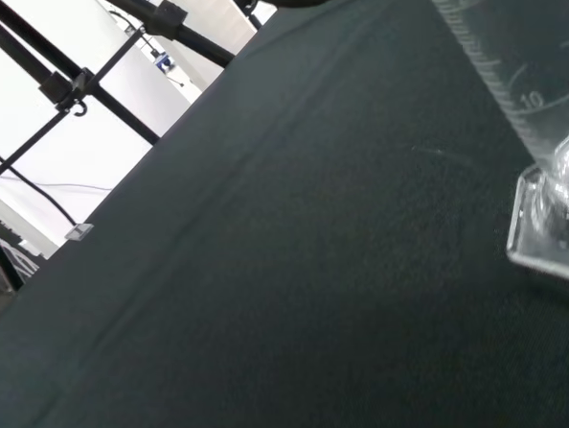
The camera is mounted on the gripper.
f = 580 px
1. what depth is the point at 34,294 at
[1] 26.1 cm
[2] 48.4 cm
[2] 48.4 cm
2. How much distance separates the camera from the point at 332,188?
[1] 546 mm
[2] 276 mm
[2] 276 mm
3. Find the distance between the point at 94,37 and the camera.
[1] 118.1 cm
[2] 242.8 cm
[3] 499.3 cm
[2] 242.8 cm
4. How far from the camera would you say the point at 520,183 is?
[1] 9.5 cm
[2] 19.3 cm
[2] 19.3 cm
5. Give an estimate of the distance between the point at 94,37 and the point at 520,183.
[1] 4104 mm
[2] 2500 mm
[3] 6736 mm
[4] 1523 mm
[2] 2500 mm
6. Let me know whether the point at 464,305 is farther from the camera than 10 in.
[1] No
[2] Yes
[1] No
